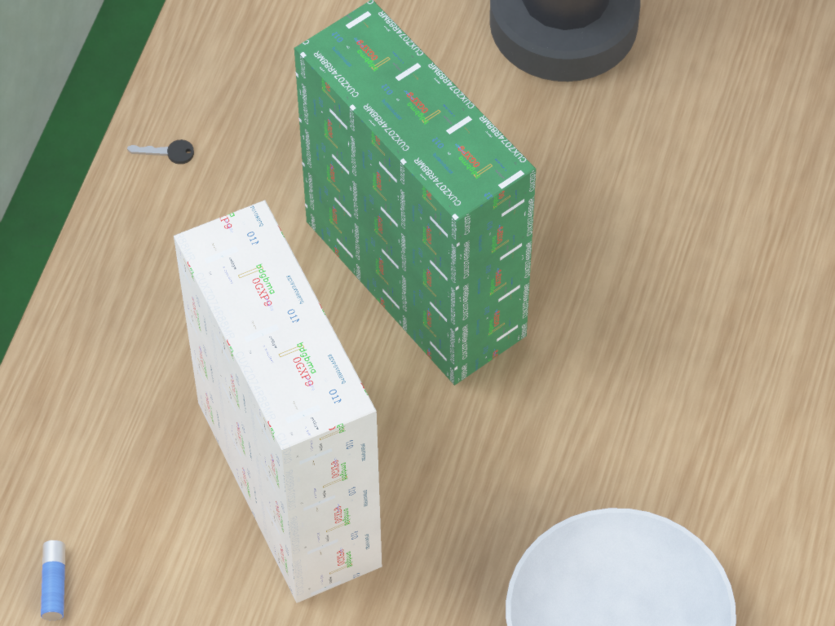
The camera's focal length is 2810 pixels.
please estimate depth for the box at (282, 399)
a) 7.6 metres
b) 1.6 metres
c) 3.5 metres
b)

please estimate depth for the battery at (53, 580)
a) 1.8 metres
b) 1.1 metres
a)

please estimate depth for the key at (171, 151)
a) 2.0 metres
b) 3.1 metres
a)

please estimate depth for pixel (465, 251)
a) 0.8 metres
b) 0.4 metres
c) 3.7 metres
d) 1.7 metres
d)

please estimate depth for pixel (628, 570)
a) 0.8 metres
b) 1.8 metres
b)

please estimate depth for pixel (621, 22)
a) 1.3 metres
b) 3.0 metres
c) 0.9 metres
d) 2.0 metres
d)

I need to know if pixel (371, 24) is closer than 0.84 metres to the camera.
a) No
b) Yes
a)

